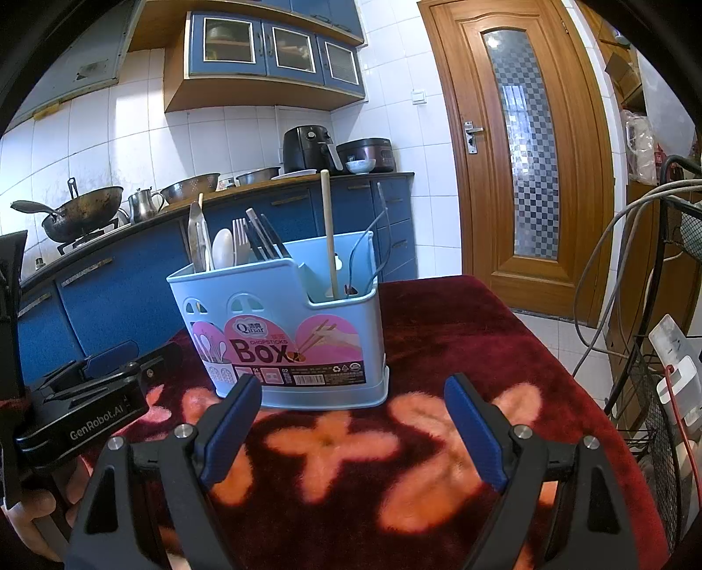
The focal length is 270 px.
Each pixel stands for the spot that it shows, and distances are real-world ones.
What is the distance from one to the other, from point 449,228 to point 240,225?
143.6 cm

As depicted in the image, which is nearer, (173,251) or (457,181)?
(173,251)

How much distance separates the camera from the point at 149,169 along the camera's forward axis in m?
0.79

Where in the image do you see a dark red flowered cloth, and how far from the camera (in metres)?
[439, 351], 0.285 metres

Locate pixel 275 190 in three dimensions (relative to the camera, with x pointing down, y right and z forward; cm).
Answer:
(-36.1, -24.6, 78.1)

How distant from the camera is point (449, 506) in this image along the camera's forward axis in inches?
4.75

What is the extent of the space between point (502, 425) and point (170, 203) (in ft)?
3.19

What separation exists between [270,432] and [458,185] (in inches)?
57.74

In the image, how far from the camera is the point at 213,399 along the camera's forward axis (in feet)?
0.83

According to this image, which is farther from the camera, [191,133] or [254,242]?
[191,133]

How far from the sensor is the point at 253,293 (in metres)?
0.19

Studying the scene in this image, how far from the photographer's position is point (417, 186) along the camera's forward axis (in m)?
1.44

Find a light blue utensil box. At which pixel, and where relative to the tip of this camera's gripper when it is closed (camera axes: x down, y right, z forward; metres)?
(285,329), offset (-0.017, -0.052, 0.072)

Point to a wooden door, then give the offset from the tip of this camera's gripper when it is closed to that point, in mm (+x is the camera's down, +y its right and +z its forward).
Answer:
[518, 158], offset (-770, 834, 890)

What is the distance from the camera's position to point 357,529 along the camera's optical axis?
0.12m

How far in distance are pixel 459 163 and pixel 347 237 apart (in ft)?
4.41

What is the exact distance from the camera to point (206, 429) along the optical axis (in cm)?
7.1

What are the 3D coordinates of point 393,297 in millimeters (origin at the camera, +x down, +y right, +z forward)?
(-12, 68, 438)

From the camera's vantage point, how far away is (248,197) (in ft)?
2.34

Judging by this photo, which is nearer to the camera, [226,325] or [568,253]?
[226,325]

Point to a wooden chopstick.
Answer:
[329,233]
